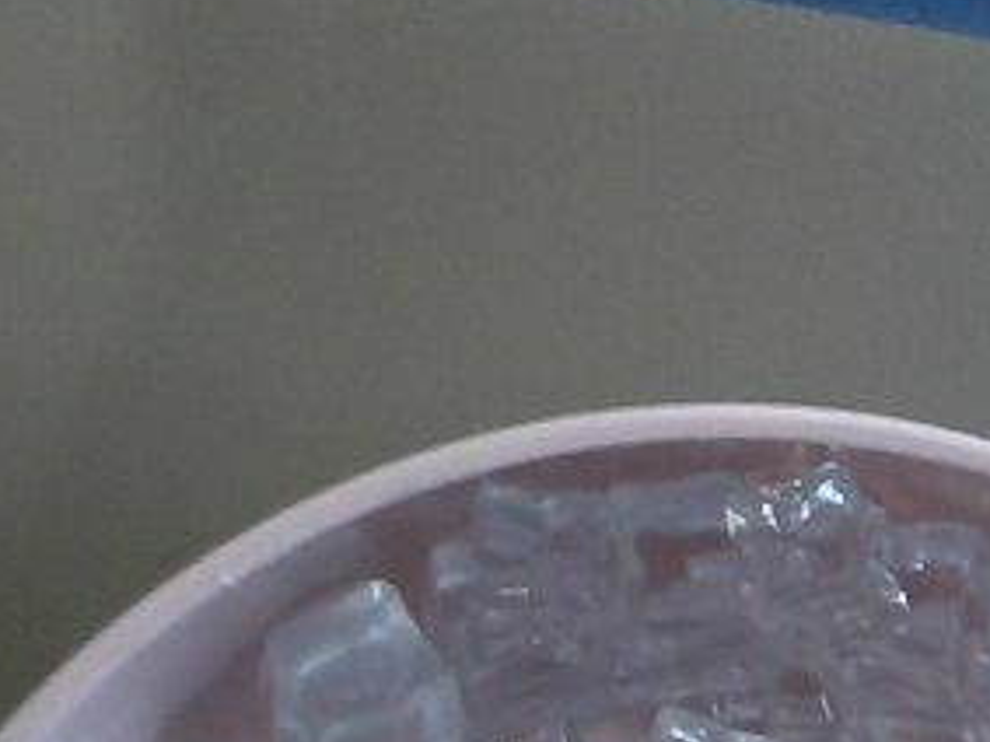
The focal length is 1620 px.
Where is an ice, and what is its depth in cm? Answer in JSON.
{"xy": [365, 691], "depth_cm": 22.3}
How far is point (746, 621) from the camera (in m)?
0.225
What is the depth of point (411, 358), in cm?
26.7
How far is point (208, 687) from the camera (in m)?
0.222
